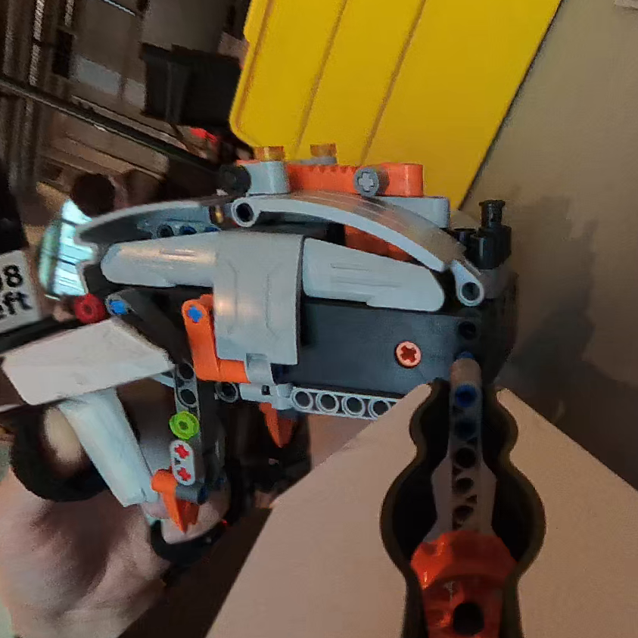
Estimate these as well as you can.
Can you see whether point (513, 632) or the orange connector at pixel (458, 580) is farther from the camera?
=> the orange connector at pixel (458, 580)
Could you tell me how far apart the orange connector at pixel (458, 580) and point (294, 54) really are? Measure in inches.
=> 7.9 in
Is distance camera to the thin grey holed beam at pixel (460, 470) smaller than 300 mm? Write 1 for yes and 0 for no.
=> 1
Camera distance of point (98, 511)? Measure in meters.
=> 0.267 m
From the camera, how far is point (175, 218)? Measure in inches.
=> 7.2 in
